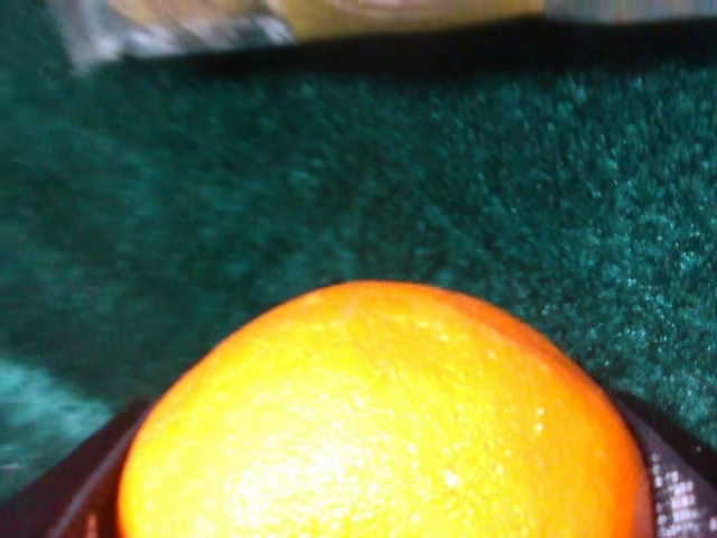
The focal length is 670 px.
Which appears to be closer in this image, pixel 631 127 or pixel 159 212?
pixel 631 127

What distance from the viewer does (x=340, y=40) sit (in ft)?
0.44

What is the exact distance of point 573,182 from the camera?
13.3 centimetres

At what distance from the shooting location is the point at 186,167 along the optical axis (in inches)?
5.78

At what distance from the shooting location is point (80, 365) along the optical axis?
163mm

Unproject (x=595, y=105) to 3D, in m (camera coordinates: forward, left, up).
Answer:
(0.129, -0.045, 0.032)

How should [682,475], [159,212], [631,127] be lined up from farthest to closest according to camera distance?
1. [159,212]
2. [631,127]
3. [682,475]

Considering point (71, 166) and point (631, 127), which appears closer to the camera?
point (631, 127)

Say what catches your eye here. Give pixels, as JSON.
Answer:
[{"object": "fruit", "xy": [381, 427]}]

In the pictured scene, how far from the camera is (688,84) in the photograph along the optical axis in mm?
125

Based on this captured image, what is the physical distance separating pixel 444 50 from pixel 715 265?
0.07 m

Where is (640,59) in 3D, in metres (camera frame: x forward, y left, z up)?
(0.126, -0.052, 0.039)

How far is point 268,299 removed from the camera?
151 mm

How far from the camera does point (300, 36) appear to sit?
0.399 feet

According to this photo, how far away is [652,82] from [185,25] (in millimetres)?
87

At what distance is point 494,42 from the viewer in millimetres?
130

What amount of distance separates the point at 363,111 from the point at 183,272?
5.4cm

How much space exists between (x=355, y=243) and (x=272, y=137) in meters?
0.03
